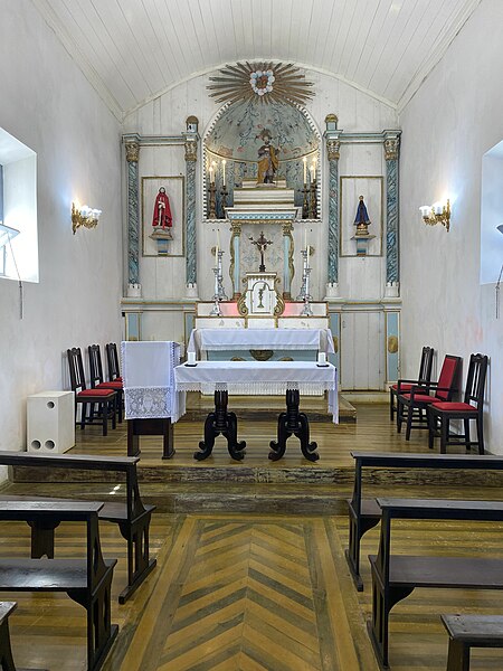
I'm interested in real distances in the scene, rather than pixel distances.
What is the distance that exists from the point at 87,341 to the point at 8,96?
3178 mm

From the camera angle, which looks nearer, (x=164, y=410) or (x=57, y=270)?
(x=164, y=410)

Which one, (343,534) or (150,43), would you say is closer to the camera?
(343,534)

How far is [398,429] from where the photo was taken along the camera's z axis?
655cm

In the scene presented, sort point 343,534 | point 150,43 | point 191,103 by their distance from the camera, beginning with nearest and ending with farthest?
point 343,534 → point 150,43 → point 191,103

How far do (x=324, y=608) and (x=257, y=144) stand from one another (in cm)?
821

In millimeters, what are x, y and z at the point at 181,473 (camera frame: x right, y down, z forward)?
(-599, 1184, 4910)

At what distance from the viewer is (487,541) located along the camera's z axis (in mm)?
3922

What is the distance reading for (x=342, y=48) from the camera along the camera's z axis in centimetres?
808

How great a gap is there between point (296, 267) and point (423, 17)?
391cm

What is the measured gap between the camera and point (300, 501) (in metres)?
4.55

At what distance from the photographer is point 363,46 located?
779cm

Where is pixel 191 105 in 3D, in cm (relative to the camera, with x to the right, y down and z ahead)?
(-95, -366, 912)

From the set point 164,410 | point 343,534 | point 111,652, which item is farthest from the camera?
point 164,410

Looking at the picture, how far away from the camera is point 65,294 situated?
6.59 meters

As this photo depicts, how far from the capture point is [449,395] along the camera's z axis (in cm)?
618

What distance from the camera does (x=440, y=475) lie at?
5000mm

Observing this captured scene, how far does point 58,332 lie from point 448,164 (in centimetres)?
483

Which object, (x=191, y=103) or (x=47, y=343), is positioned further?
(x=191, y=103)

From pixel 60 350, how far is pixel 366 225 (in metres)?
4.99

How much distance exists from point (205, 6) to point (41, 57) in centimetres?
238

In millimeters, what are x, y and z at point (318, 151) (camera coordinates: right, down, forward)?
(1070, -2958, 9211)

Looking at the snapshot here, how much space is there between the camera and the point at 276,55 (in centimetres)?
884
